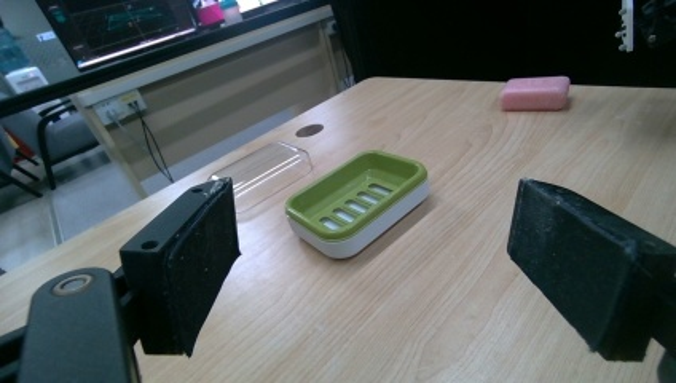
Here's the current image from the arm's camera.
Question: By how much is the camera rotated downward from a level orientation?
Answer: 33°

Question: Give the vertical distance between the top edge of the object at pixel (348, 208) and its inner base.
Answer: 3 cm

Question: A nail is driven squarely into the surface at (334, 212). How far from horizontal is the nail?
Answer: 90°

